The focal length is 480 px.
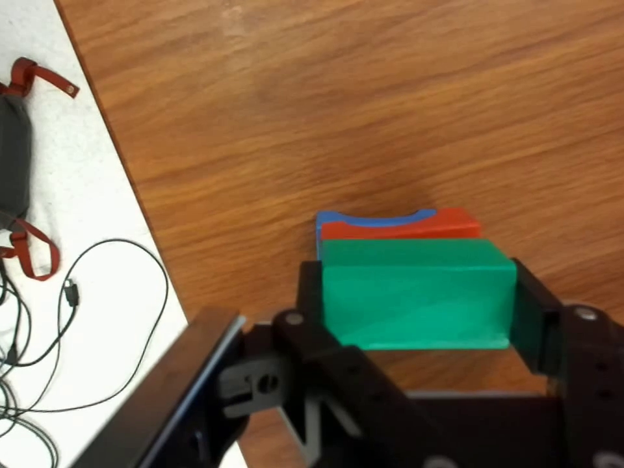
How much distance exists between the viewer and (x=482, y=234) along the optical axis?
0.752 feet

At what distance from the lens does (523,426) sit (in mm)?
86

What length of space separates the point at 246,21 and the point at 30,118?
2.907 feet

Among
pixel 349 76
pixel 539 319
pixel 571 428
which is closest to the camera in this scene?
pixel 571 428

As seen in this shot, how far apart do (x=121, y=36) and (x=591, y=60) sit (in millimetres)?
209

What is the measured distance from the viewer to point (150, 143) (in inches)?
8.86

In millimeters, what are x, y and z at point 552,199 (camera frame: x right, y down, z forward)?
(115, -17, 224)

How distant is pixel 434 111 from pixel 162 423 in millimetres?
178

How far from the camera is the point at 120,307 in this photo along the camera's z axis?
1002 millimetres

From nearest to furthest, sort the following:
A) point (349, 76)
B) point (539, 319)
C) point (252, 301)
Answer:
1. point (539, 319)
2. point (349, 76)
3. point (252, 301)

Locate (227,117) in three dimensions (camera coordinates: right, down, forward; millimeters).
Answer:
(-38, -53, 220)

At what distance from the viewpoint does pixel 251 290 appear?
0.239m

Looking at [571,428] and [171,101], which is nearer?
[571,428]

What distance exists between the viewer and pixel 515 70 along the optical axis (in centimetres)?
21.0

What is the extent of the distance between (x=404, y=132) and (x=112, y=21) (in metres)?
0.139

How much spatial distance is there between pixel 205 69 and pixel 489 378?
210 millimetres

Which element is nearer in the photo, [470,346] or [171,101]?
[470,346]

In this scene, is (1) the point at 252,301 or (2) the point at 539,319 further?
(1) the point at 252,301

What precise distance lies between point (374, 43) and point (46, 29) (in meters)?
0.883

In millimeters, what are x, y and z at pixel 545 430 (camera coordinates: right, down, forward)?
(42, 36, 85)

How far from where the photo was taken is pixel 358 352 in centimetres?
9.9

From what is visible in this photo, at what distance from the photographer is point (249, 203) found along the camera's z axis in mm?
229

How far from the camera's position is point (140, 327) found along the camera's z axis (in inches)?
39.66
